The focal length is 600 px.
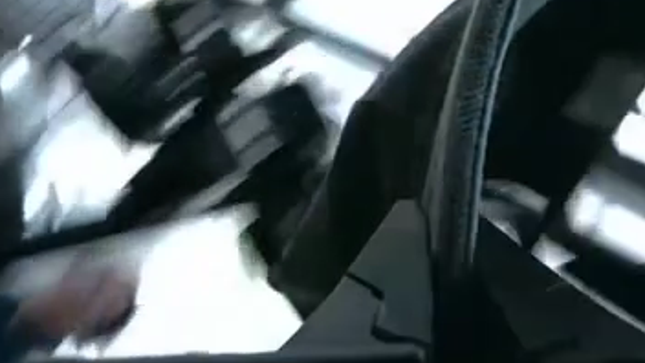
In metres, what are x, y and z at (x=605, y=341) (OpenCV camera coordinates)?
(0.029, 0.016, 0.059)

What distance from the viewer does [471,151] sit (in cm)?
8.4

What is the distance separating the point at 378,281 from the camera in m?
0.076

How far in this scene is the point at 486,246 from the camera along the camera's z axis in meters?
0.085

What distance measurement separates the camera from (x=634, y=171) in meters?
0.982

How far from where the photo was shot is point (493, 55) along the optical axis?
0.267ft

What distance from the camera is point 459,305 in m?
0.085

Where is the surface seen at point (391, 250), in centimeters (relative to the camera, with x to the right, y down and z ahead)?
(1.0, 1.0, 8.5)

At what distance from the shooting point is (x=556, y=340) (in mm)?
61

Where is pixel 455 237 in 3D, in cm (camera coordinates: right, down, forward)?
(2.0, 0.8, 8.6)

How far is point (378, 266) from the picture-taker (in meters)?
0.080

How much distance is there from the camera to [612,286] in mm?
599
